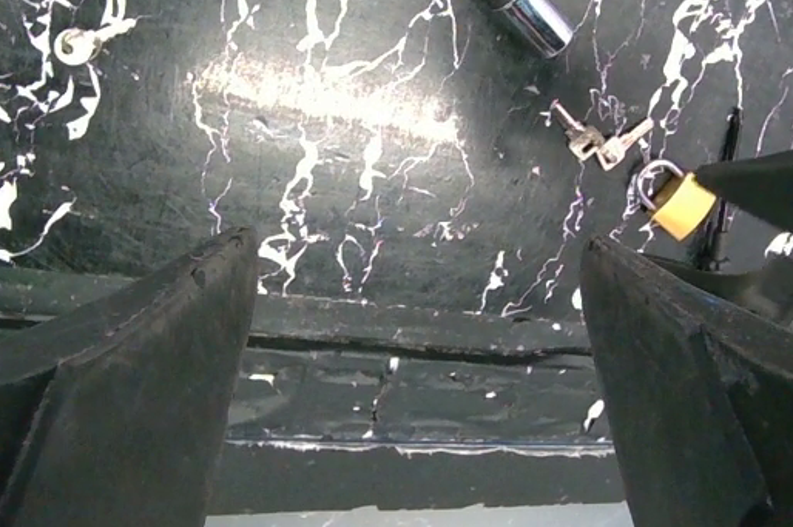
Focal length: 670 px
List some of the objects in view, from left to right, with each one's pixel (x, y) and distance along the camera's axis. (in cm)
1. silver key: [583, 140], 38.3 cm
2. silver key: [611, 153], 39.1 cm

